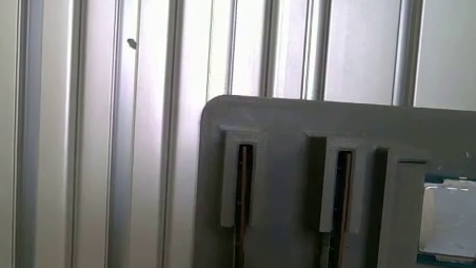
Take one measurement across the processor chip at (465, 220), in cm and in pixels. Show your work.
True span ≈ 3.6 cm
Endpoints: (461, 267), (470, 179)
Span in pixels = √((470 - 461)² + (267 - 179)²) = 88 px
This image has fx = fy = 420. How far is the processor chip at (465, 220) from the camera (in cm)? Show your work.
Distance from the camera = focal length × true span / span in pixels = 420 × 3.6 / 88 = 17.2 cm
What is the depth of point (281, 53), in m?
0.173
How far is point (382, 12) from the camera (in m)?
0.173
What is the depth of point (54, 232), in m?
0.178
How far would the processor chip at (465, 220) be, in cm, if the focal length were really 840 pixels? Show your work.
Distance from the camera = focal length × true span / span in pixels = 840 × 3.6 / 88 = 34.4 cm
